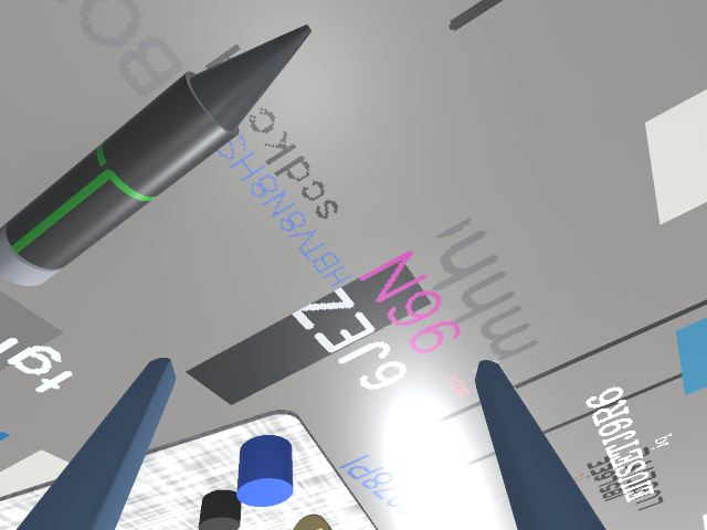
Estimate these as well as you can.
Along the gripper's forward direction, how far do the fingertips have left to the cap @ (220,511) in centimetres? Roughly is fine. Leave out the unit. 2
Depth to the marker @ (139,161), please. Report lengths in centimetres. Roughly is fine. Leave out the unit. 9
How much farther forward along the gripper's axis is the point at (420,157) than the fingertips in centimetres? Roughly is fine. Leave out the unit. 4
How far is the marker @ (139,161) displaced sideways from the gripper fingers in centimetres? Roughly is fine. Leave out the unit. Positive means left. +4
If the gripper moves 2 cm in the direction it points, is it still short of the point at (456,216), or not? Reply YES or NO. YES
